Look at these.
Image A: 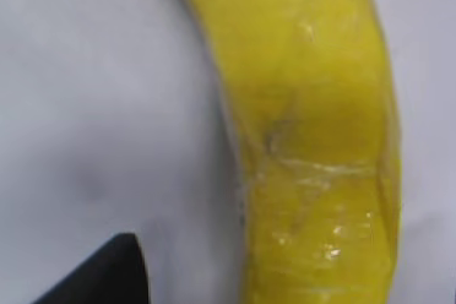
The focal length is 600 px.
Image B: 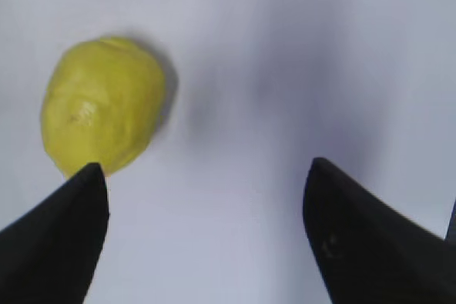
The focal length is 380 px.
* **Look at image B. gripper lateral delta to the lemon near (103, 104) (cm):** left 4.8
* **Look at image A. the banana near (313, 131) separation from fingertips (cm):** 3.3
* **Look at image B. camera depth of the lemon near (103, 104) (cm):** 17.7
